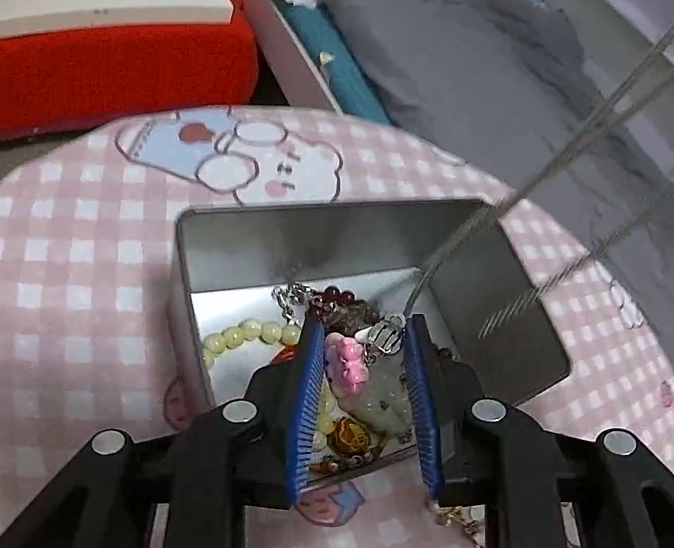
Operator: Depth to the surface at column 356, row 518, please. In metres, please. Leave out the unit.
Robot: 0.165
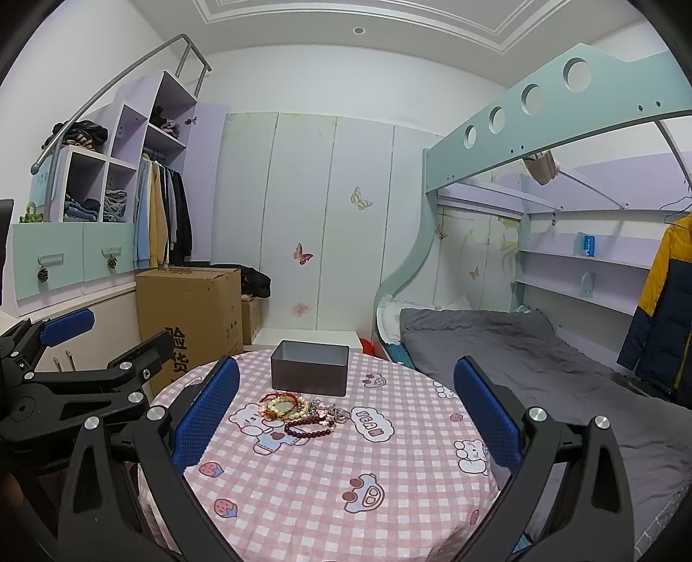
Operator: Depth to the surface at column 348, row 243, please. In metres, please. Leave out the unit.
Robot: 1.679
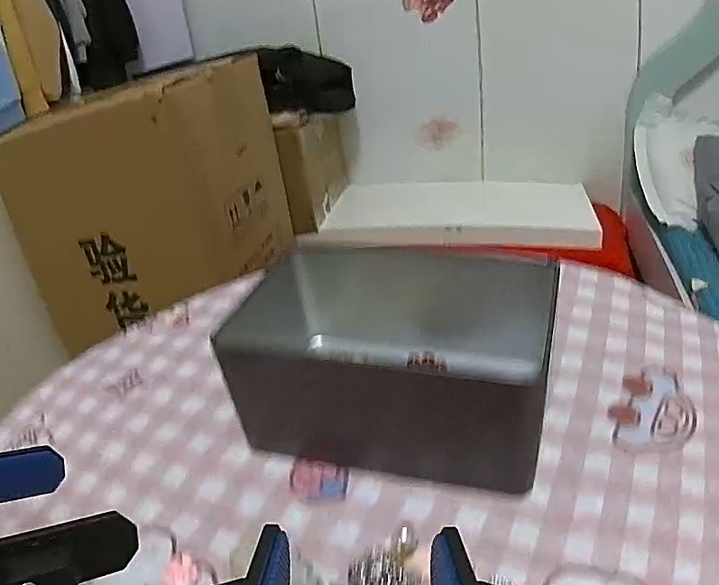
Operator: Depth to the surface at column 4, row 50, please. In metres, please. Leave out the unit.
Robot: 0.902
